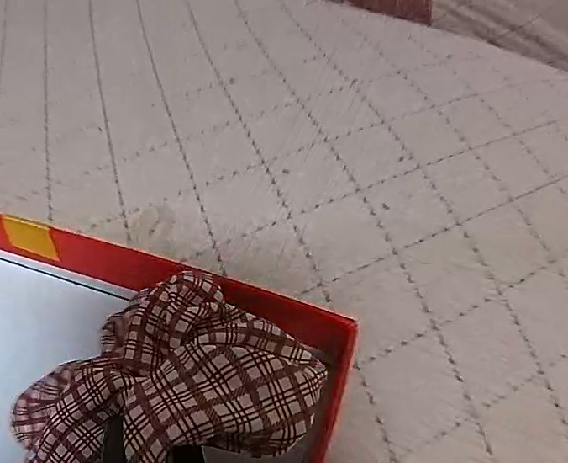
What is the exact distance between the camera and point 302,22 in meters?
0.327

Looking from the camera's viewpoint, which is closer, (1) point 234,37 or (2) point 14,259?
(2) point 14,259

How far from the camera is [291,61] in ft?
0.960

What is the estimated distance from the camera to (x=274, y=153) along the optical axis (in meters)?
0.239

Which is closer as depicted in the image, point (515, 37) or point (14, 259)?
point (14, 259)

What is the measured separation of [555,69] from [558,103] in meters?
0.053

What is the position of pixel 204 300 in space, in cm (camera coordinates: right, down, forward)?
(-2.0, 1.7, 12.7)

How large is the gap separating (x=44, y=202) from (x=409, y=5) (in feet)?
0.937

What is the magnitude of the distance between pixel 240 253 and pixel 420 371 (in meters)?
0.082

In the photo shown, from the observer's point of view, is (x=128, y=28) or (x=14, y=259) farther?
(x=128, y=28)

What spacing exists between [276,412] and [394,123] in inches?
7.41

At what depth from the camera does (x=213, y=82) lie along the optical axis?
0.278m

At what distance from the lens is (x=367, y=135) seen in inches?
9.72

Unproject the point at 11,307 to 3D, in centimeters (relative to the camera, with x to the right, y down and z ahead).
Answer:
(-10.3, 2.8, 17.5)

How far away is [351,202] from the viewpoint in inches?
8.62

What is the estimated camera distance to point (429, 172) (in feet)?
0.759

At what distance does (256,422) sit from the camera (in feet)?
0.318

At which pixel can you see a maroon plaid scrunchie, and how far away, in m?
(192, 374), 0.100 m
